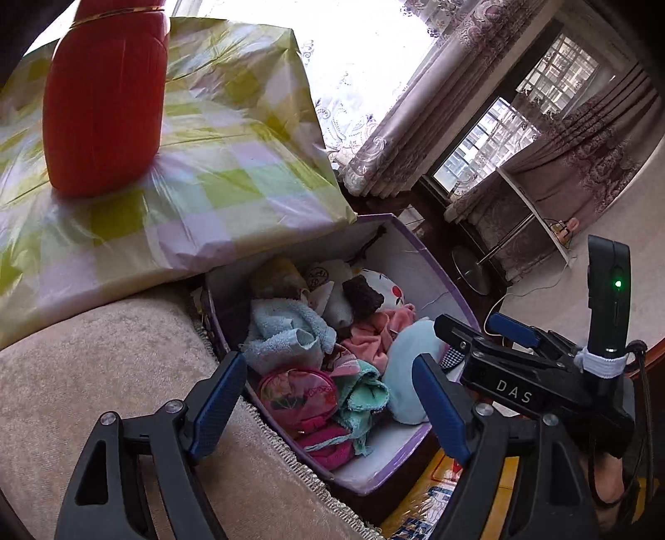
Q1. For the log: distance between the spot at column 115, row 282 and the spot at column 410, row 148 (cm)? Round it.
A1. 135cm.

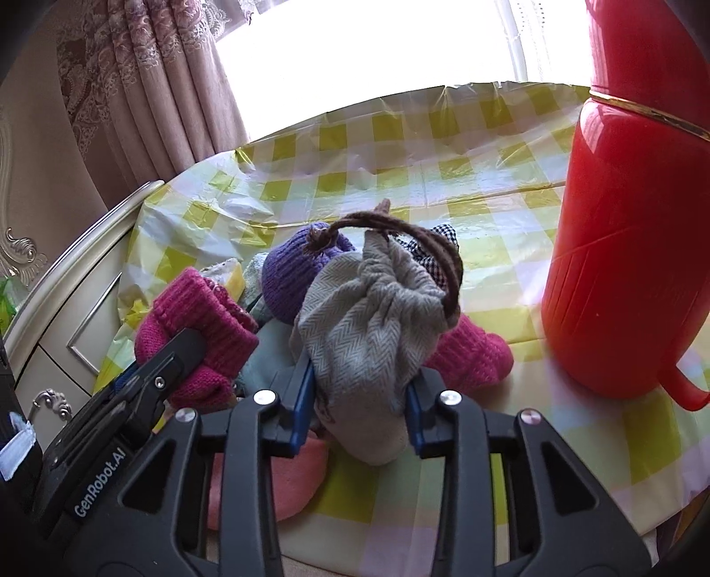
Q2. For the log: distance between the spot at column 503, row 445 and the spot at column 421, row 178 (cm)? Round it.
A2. 43cm.

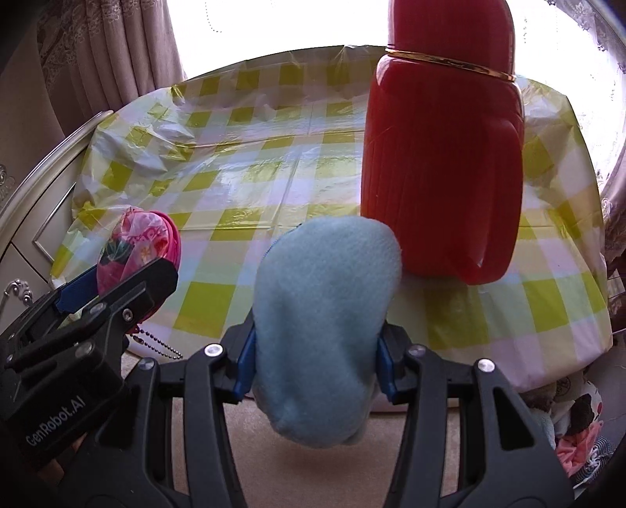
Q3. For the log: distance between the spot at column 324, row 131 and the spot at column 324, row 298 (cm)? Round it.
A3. 40cm.

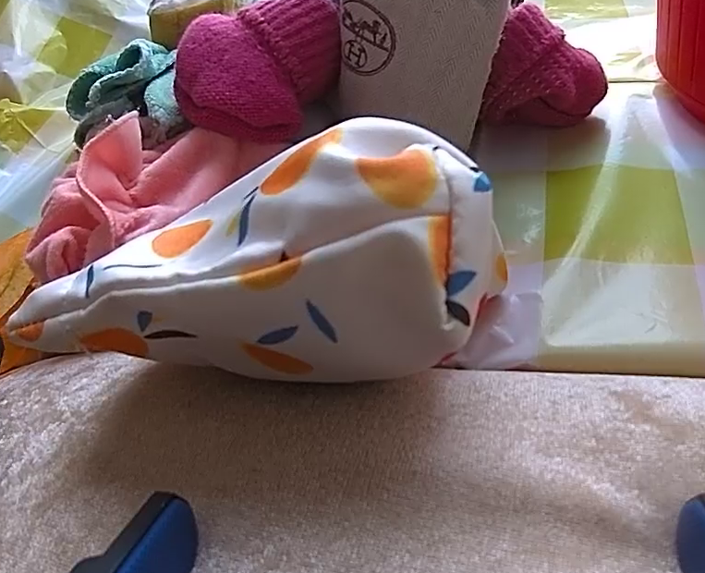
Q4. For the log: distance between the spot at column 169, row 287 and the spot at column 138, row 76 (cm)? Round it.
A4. 17cm.

